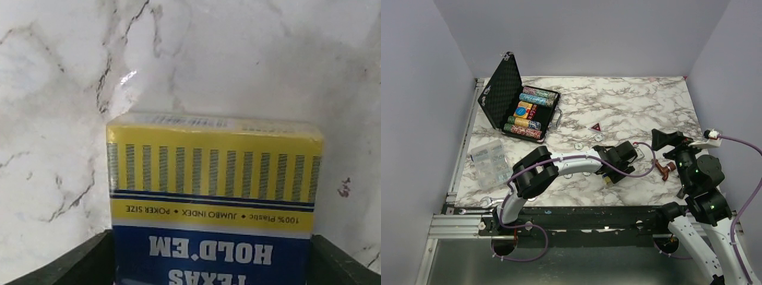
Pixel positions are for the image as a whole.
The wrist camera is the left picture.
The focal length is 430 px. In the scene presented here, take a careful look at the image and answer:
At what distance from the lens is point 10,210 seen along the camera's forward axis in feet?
0.552

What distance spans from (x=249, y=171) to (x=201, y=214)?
2.0 centimetres

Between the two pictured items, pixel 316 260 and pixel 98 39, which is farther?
pixel 98 39

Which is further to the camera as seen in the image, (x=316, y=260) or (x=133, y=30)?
(x=133, y=30)

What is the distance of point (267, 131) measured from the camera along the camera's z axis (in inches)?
4.87

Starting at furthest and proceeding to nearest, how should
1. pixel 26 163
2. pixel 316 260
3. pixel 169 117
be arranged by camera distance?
pixel 26 163 → pixel 169 117 → pixel 316 260

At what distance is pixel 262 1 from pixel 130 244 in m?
0.087

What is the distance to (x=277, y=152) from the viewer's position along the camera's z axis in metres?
0.120

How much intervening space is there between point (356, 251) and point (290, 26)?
0.084m

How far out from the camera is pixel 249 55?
5.60 inches

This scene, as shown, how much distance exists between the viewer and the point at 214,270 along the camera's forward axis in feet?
0.436

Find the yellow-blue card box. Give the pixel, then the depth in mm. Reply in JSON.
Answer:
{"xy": [212, 242], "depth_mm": 131}

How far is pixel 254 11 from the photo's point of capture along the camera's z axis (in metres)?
0.139

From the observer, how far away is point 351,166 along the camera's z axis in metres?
0.145

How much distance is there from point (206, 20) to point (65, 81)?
0.052m

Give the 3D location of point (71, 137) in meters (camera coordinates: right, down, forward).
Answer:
(-0.042, -0.002, 0.158)

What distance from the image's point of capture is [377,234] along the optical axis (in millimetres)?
149

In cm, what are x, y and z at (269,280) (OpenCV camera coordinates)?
(2.5, 4.4, 13.1)
